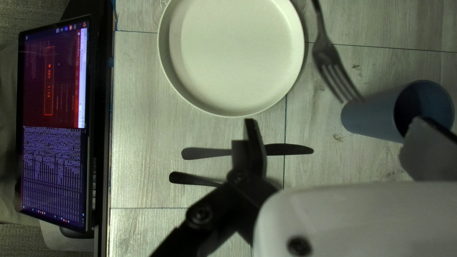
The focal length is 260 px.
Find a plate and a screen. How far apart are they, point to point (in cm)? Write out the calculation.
Plate: pixel (232, 52), depth ≈ 45.8 cm
Screen: pixel (52, 71), depth ≈ 46.1 cm
Gap across the image ≈ 32.5 cm
Depth gap = 46.1 − 45.8 = 0.3 cm
Distance = √(gap across the image² + depth gap²) = √(32.5² + 0.3²) = 32.5 cm
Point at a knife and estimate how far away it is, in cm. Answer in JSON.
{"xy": [290, 150], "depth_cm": 47.2}
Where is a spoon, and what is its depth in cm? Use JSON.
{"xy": [190, 178], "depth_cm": 45.4}
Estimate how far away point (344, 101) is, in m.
0.48
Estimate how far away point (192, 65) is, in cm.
45.1
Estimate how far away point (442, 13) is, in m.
0.50
